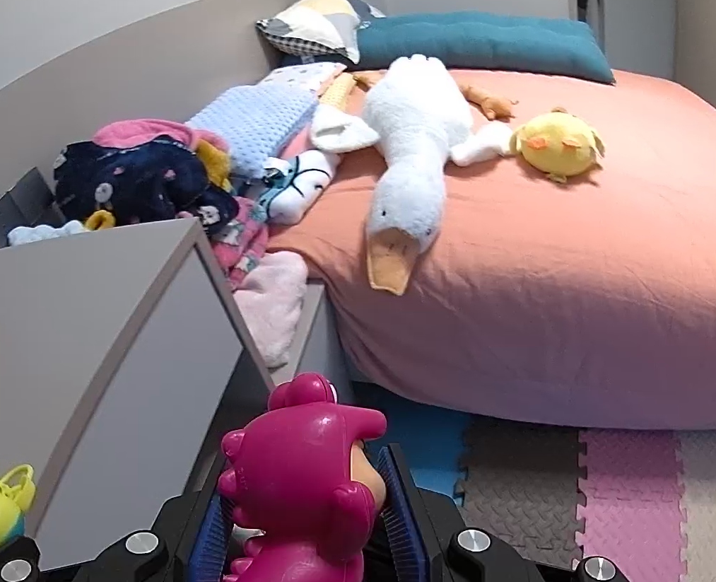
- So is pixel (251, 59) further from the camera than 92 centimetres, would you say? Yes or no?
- Yes.
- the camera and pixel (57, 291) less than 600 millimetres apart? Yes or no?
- Yes.
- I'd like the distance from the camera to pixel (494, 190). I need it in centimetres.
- 87.2 centimetres.
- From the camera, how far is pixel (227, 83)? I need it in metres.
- 1.319 metres.
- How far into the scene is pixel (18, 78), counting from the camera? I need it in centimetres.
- 55.5 centimetres.
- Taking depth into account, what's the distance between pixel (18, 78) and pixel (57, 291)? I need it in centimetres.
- 57.0 centimetres.
